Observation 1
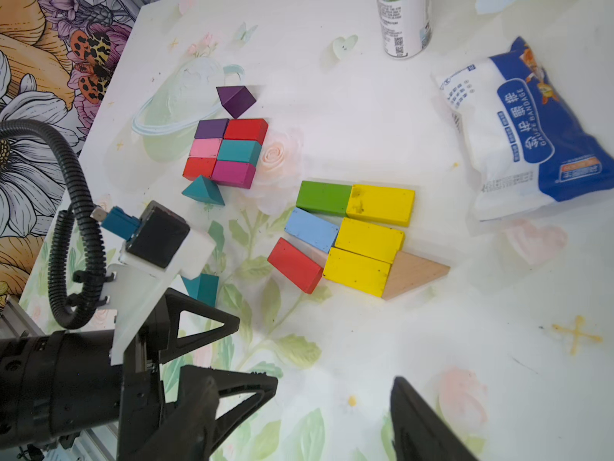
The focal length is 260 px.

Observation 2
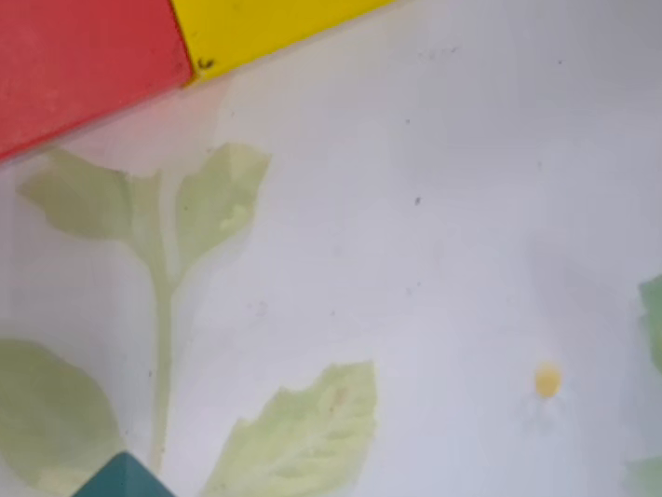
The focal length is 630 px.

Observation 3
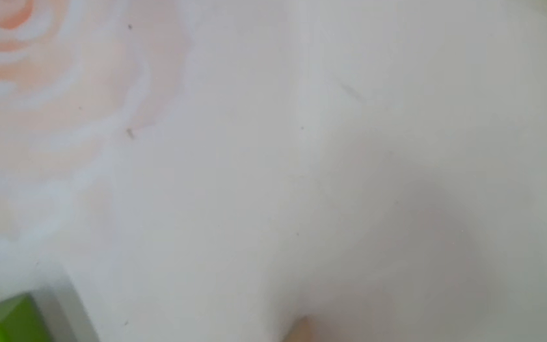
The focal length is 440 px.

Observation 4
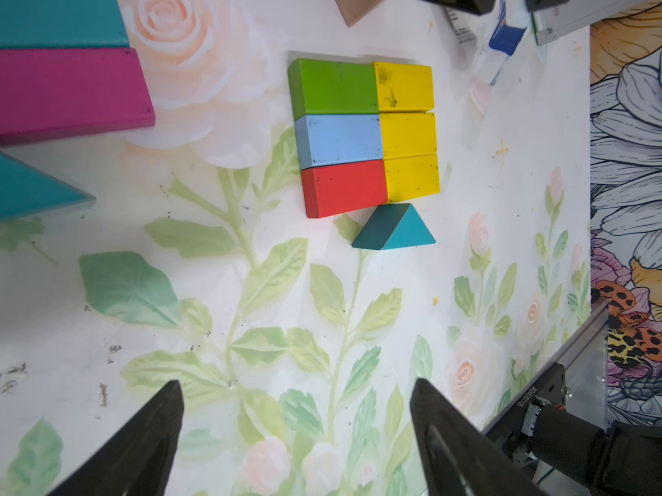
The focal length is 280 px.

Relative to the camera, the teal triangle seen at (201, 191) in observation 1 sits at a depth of 34.3 centimetres.
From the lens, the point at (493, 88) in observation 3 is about 11.8 centimetres away.
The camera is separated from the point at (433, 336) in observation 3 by 13.4 centimetres.
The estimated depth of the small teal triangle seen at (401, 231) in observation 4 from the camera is 19.7 centimetres.
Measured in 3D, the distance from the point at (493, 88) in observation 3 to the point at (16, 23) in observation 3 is 12.4 centimetres.
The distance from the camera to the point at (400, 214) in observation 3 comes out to 12.5 centimetres.
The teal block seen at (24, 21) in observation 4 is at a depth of 9.1 centimetres.
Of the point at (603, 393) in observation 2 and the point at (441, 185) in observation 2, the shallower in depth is the point at (441, 185) in observation 2.
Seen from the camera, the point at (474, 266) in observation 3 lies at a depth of 12.9 centimetres.
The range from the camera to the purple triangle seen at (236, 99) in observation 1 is 36.8 centimetres.
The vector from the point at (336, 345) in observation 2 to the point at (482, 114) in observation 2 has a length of 6.0 centimetres.
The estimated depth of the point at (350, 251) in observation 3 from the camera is 12.6 centimetres.
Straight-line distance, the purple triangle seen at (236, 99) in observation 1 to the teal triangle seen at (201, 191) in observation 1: 13.3 centimetres.
